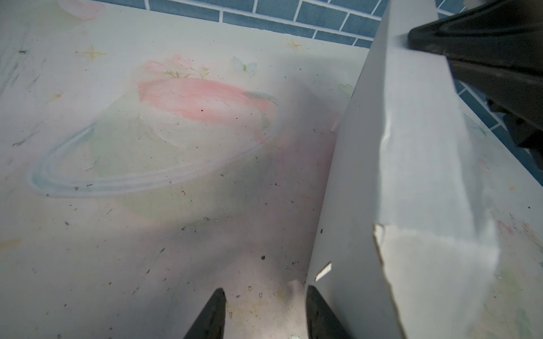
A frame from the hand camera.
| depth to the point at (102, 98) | 0.21 m |
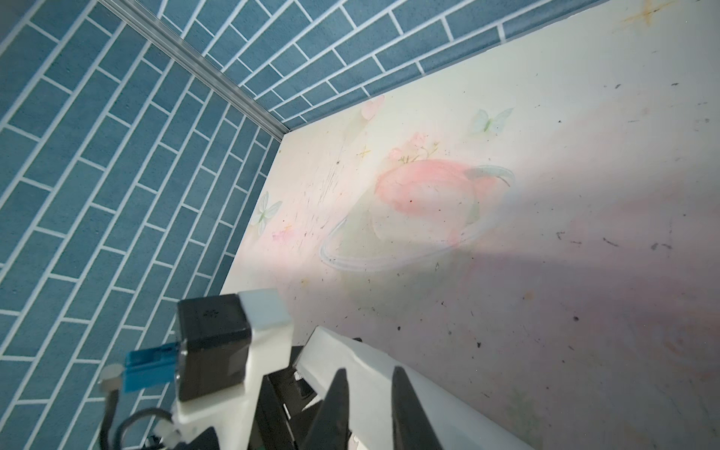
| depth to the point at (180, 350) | 0.10 m |
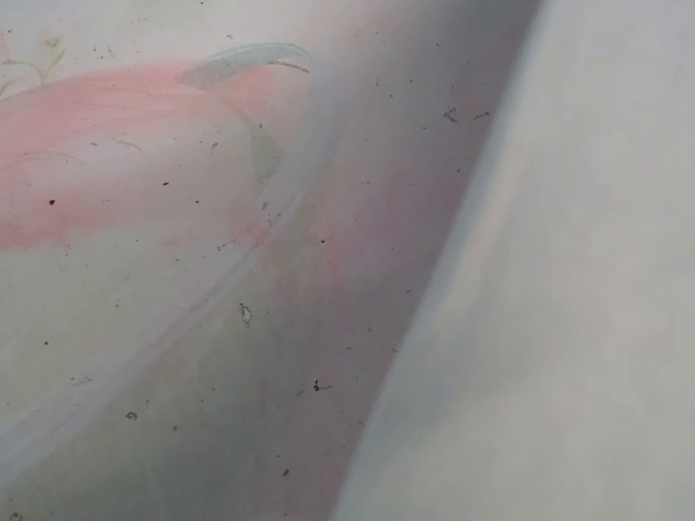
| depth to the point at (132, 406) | 0.18 m |
